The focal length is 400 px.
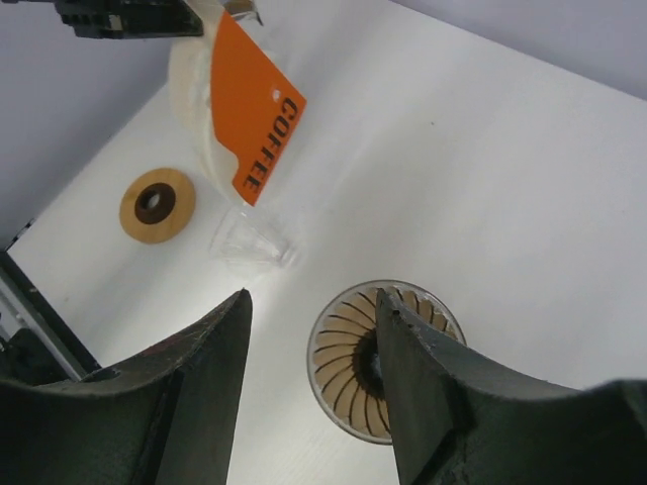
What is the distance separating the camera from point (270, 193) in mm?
563

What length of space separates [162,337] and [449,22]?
0.62m

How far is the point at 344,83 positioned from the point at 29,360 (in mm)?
600

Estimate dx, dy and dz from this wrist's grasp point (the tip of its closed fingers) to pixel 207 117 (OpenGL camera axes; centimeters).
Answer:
(-9.5, 13.0, -18.8)

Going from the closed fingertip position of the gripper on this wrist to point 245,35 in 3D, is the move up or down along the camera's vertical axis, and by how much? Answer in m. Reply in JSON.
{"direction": "up", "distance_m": 0.202}

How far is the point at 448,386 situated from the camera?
68 mm

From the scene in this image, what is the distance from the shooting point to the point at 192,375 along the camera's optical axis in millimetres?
78

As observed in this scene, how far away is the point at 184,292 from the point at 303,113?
31.4 centimetres

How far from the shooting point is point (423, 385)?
83mm

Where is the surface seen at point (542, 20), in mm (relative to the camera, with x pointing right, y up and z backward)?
(277, 285, -495)

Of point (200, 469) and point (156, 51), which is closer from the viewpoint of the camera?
point (200, 469)

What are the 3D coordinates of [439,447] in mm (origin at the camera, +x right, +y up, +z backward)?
(21, -37, -72)

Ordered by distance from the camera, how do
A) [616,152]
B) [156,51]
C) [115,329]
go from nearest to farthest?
[616,152]
[115,329]
[156,51]

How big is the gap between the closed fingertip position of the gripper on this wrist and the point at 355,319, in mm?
170

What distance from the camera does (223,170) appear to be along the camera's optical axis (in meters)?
0.36

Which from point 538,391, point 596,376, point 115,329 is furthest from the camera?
point 115,329

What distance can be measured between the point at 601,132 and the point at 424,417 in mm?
553

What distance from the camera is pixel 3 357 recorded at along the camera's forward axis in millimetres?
549

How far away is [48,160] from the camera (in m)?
0.68

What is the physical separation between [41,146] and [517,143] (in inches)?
29.19

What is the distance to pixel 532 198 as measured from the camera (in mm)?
482

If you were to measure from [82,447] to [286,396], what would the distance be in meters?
0.45

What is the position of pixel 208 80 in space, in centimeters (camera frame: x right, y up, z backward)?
(-9.6, 13.9, -32.9)

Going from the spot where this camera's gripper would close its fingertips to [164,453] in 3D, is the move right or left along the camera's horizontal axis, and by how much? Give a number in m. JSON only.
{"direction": "left", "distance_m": 0.023}

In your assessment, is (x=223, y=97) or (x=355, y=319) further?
(x=223, y=97)

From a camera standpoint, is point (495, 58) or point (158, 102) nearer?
point (495, 58)

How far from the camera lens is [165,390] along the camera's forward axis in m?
0.07
